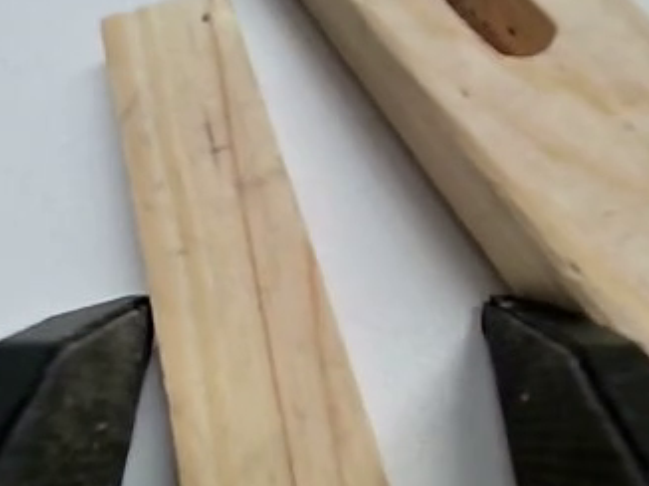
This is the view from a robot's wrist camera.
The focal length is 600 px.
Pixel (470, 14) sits 12 cm from the camera.
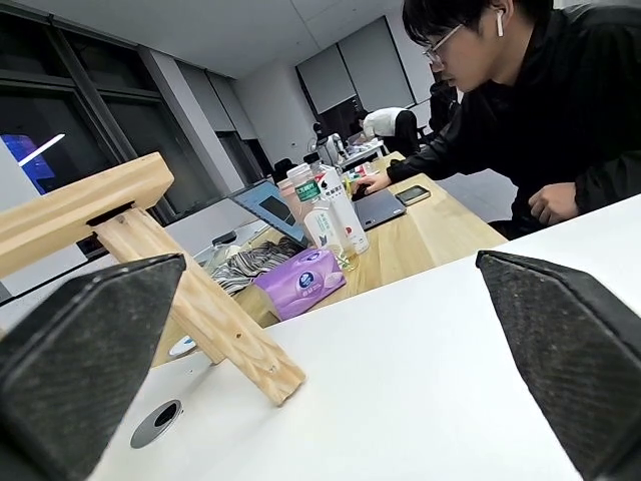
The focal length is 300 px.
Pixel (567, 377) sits 6 cm from the camera.
